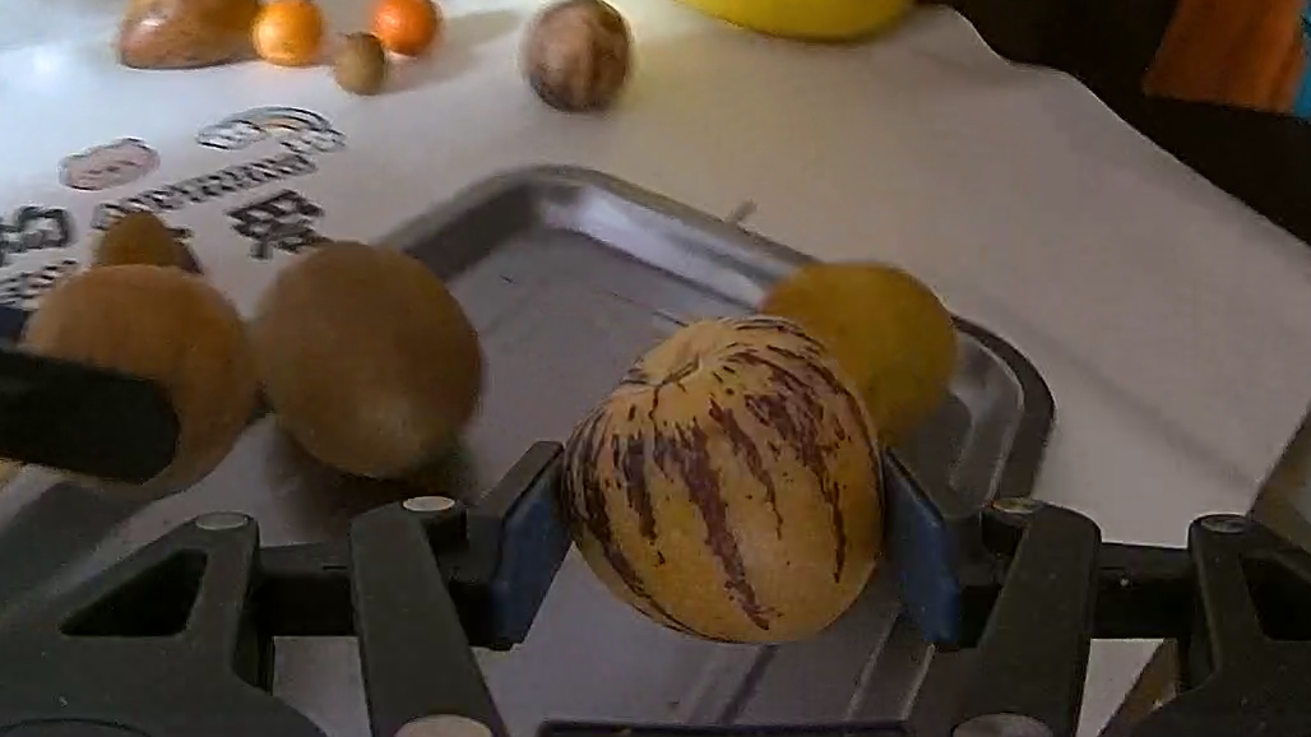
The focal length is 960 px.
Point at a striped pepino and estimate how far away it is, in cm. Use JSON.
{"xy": [726, 476], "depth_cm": 11.9}
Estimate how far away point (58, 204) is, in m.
0.278
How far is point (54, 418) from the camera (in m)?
0.121
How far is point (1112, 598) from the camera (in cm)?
8.7
